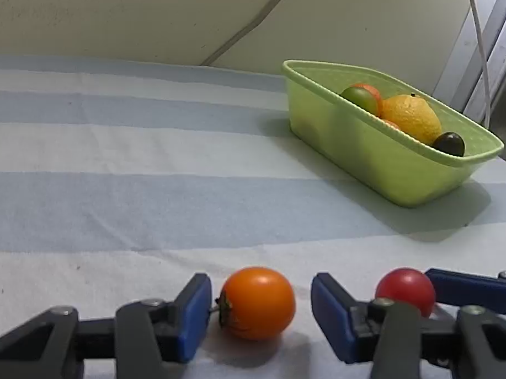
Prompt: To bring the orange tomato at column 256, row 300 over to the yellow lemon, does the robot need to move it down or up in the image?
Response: Up.

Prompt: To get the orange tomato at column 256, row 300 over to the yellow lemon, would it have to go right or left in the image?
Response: Right.

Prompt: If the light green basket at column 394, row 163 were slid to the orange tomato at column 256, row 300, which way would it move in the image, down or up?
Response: Down.

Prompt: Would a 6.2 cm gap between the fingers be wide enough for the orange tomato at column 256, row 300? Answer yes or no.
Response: Yes.

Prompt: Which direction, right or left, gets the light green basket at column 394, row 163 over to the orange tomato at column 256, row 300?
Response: Left.

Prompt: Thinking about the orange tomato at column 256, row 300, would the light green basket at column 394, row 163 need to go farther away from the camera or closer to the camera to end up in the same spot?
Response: Closer.

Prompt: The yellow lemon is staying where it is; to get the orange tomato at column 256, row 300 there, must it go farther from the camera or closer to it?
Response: Farther.

